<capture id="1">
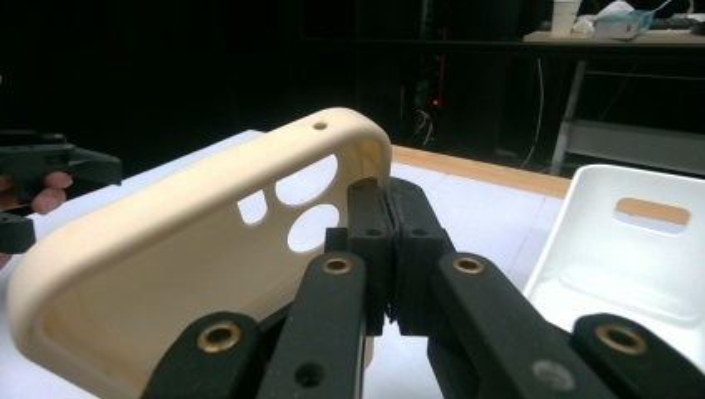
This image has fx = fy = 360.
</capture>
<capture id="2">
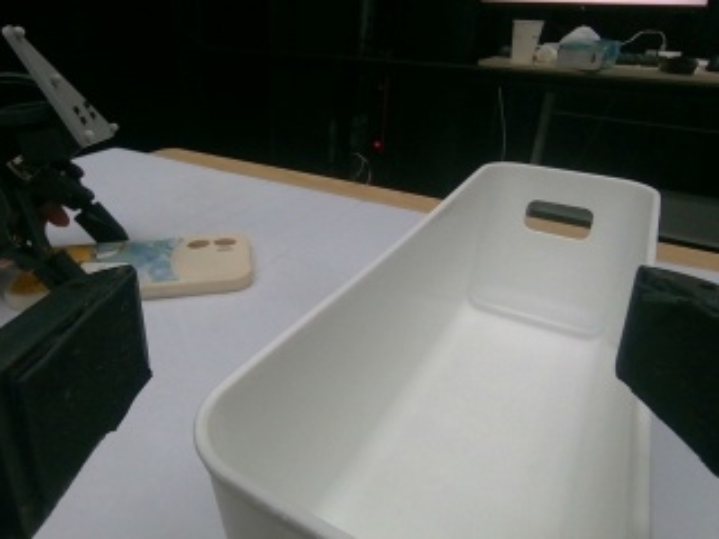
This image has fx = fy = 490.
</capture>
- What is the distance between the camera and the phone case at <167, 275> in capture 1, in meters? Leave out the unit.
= 0.100
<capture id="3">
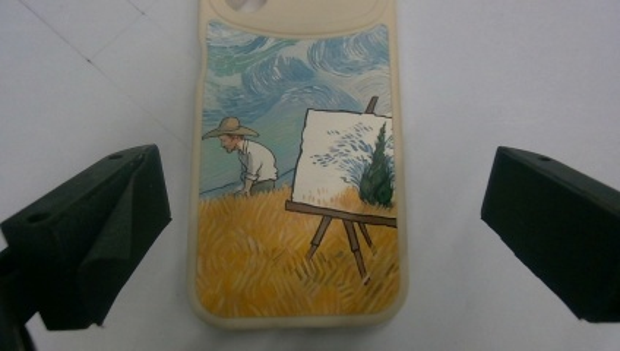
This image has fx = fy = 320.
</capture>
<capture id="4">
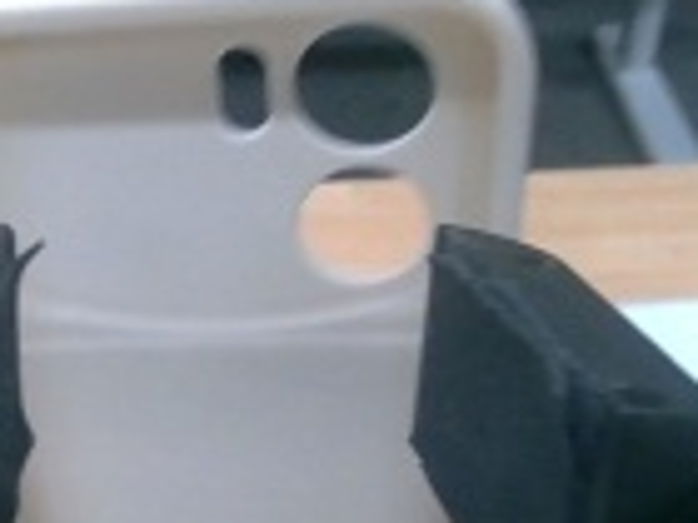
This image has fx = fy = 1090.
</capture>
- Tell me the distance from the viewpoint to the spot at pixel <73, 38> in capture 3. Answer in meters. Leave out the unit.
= 0.144
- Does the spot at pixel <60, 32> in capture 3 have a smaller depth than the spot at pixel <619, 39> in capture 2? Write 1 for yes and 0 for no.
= 1
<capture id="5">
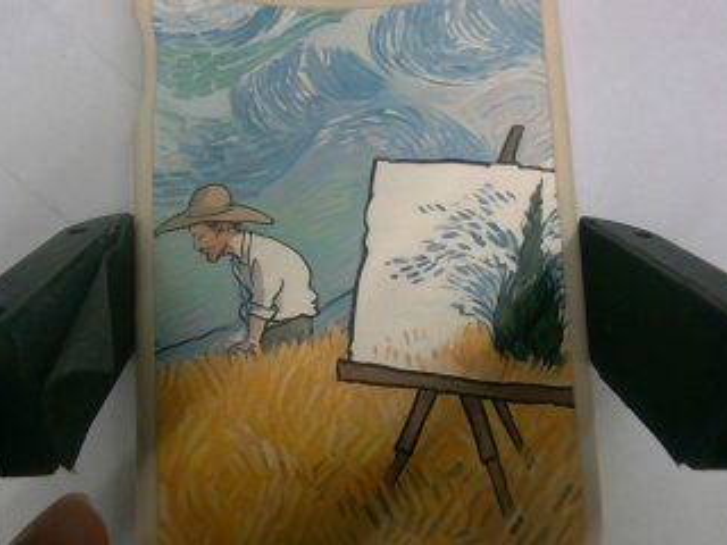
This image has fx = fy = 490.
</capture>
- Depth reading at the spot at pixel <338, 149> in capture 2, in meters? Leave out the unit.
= 2.009
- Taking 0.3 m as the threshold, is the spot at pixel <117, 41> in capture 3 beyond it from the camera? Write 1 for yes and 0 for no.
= 0
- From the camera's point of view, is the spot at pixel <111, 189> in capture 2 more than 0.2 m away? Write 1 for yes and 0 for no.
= 1
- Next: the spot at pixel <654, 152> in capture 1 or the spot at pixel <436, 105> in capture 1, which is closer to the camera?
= spot at pixel <654, 152> in capture 1
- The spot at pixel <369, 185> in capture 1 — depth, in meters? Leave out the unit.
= 0.117
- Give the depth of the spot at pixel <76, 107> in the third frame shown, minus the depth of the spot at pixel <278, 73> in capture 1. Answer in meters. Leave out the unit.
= -1.478
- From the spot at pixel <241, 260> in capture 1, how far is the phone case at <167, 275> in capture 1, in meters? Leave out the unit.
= 0.032
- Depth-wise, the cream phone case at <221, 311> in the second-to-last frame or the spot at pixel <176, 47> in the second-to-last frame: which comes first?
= spot at pixel <176, 47> in the second-to-last frame
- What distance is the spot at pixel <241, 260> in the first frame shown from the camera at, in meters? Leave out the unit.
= 0.131
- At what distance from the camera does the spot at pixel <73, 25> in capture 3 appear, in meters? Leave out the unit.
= 0.147
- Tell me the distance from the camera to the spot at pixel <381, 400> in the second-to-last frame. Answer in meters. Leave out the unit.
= 0.176
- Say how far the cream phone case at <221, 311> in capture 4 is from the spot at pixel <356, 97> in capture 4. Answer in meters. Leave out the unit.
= 1.589
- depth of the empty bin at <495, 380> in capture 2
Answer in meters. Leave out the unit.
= 0.280
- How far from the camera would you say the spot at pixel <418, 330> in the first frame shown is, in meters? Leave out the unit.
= 0.085
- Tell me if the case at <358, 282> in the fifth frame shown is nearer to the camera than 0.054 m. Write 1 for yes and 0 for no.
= 0
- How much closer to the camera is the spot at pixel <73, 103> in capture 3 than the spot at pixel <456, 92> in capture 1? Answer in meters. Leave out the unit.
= 1.799
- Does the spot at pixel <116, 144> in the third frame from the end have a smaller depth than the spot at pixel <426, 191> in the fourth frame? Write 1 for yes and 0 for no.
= 1
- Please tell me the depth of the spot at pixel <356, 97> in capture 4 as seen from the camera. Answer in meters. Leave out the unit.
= 1.731
